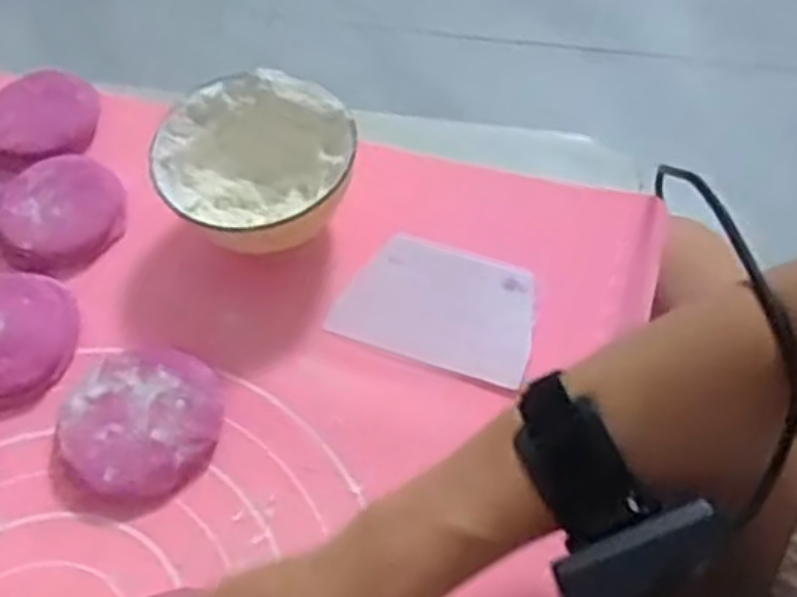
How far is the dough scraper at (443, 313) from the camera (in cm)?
56.0
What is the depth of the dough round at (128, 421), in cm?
51.3
